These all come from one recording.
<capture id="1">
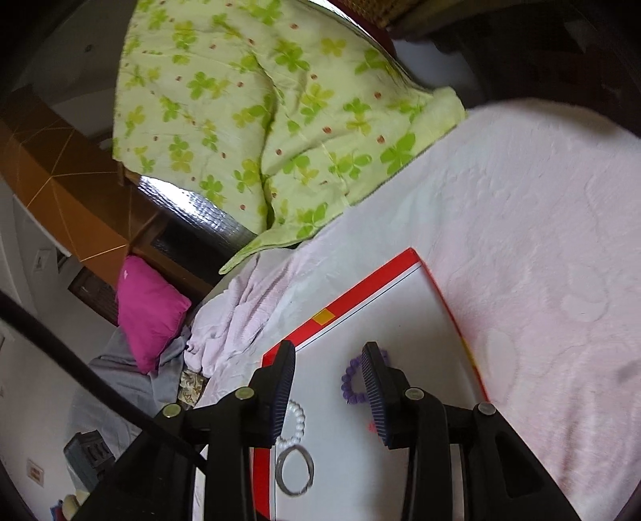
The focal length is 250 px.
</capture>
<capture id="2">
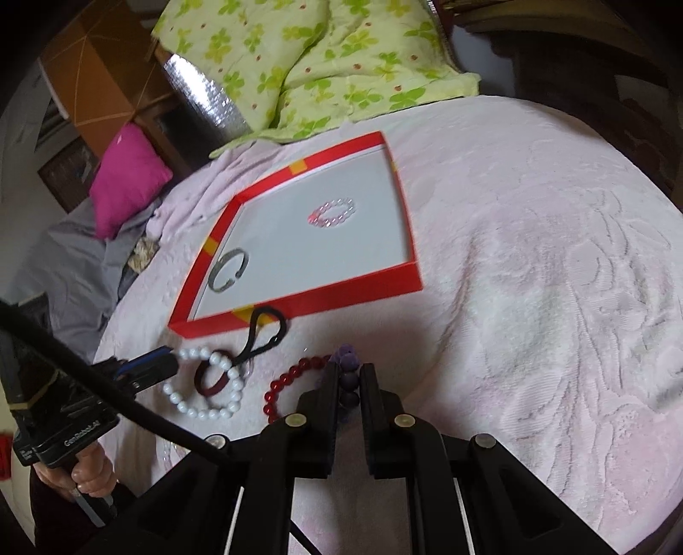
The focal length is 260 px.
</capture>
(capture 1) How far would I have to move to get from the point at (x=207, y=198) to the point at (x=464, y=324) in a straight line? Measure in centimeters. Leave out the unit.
87.5

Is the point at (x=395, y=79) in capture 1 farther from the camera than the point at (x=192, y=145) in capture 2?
No

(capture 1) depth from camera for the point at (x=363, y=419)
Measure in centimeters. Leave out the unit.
20.0

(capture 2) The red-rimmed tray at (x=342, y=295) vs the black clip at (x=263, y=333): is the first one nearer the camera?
Yes

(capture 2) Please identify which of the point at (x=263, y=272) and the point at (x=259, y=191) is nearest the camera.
point at (x=263, y=272)

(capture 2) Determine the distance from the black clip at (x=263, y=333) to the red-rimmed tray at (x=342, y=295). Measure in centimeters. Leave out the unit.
8.2

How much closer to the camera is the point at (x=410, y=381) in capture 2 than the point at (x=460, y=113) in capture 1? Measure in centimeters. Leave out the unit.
19.6

